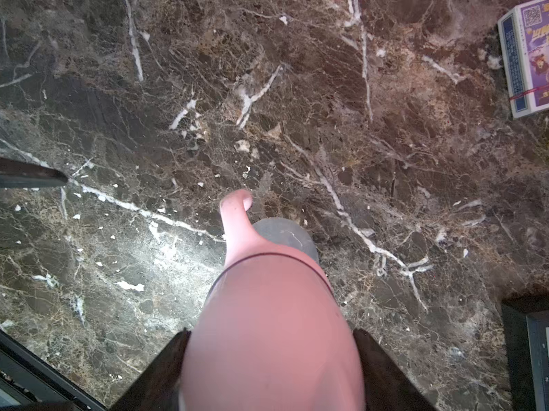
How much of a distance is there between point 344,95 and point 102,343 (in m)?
0.37

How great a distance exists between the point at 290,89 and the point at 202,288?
8.58 inches

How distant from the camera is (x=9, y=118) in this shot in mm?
244

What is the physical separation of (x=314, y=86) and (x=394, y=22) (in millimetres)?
94

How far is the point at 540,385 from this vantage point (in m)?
0.22

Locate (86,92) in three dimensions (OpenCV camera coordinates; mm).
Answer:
(-199, -111, 241)

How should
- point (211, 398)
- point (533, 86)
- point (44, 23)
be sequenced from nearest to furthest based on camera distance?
point (211, 398), point (533, 86), point (44, 23)

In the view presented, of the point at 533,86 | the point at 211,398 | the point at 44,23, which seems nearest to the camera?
the point at 211,398

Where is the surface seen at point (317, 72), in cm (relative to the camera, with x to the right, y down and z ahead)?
(4.3, -12.5, 23.7)

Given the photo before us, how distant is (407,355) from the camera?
25.3 cm

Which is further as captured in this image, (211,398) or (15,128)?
(15,128)

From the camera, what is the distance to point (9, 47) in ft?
0.79

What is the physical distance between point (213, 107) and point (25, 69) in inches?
8.07

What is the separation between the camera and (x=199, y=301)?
9.98 inches

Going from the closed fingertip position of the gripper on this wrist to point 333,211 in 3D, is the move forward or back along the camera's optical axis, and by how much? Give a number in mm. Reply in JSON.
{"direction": "forward", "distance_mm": 151}

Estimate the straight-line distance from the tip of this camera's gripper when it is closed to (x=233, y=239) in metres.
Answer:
0.05

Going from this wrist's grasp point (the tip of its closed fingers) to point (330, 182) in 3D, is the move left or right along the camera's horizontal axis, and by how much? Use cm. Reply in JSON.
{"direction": "right", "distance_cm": 6.0}

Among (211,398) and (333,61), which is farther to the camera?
(333,61)

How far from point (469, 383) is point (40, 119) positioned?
53.8 cm

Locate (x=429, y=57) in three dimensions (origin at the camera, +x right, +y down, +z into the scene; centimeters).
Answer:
(15.2, -13.6, 23.4)

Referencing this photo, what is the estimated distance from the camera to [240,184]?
0.24 m

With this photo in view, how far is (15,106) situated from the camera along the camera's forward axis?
243 mm

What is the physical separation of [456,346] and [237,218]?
0.28 metres

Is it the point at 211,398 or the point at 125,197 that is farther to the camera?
the point at 125,197

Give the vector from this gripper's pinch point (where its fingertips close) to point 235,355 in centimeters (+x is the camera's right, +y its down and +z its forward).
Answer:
(-0.9, -1.3, -2.9)

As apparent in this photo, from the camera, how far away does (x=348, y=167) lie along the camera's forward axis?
24.2cm

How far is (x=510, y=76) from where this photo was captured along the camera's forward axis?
0.23 m
